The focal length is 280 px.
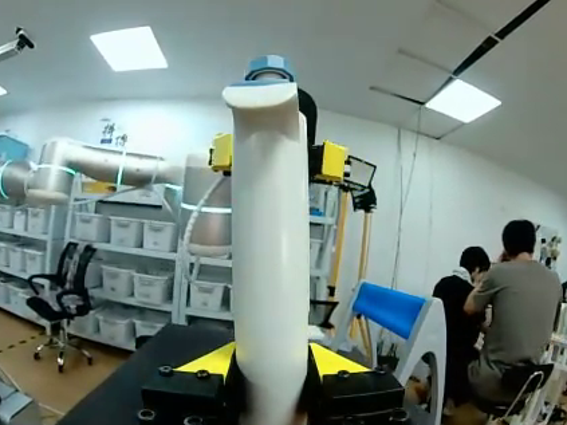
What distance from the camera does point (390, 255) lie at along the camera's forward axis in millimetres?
2798

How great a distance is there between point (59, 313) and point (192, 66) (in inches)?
91.75

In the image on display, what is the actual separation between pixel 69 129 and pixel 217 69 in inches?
81.06

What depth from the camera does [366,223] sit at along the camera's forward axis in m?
2.363

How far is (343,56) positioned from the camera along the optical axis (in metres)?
2.017

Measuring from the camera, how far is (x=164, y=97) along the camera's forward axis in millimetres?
2827

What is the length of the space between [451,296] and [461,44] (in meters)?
1.781

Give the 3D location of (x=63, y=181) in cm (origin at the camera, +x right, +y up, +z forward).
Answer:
(-58.6, 10.2, 59.1)

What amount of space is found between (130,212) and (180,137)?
3.029 ft

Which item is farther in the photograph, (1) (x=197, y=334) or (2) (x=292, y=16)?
(2) (x=292, y=16)

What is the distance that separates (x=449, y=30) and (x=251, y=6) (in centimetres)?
134.9

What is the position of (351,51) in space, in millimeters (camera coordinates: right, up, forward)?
(537, 1279, 1932)

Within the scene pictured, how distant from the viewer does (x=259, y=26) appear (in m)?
1.760

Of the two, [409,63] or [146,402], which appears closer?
[146,402]

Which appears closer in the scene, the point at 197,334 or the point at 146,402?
the point at 146,402

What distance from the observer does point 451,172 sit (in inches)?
120.15

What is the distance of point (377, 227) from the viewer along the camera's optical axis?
282.8 cm

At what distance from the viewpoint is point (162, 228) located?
2.096 m

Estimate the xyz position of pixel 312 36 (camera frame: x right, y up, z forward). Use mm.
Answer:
(226, 1329, 1830)

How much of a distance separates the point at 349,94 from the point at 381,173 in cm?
91.3

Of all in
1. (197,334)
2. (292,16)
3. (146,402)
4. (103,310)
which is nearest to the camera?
(146,402)

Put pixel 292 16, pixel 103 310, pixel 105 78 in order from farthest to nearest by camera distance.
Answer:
pixel 105 78
pixel 103 310
pixel 292 16

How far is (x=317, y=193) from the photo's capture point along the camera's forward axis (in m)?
2.799
